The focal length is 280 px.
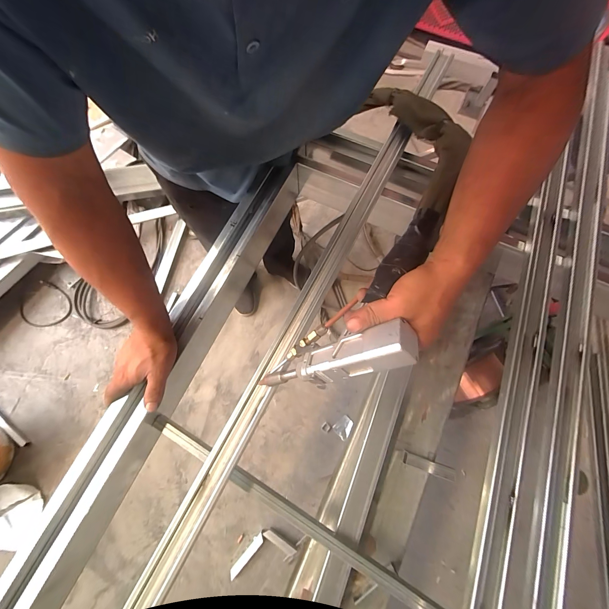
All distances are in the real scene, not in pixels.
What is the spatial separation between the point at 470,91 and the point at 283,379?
1.059m

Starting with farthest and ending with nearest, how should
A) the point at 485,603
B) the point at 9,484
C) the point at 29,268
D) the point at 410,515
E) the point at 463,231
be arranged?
the point at 29,268, the point at 9,484, the point at 410,515, the point at 485,603, the point at 463,231

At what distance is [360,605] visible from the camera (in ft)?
1.474

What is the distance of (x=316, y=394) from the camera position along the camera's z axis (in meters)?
1.234

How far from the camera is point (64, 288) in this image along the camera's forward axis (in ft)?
4.448

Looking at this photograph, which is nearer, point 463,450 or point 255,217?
point 255,217

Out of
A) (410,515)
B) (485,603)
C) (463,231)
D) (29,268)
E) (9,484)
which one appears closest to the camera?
(463,231)

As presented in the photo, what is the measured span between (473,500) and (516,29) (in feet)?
4.563

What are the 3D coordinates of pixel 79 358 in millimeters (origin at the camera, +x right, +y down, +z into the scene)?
(-1027, 249, 1267)

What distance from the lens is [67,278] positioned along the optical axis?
4.414 ft

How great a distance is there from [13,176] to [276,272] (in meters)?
1.064

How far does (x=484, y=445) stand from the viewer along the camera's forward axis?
1.116m

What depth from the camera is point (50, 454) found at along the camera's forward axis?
3.816 ft

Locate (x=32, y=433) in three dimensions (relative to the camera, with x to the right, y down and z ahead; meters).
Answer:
(-1.175, 0.557, 1.197)

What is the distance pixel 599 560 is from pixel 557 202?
1450 millimetres

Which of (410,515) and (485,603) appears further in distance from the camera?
(410,515)

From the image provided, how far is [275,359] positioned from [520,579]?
44.6 cm

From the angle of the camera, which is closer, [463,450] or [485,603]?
[485,603]

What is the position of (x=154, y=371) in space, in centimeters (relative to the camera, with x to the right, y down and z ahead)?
(-22.4, 10.0, 41.4)

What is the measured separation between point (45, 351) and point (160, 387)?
131.6cm

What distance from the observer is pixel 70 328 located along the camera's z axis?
4.352 ft

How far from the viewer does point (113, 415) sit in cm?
44.0

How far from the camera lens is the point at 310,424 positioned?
46.73 inches
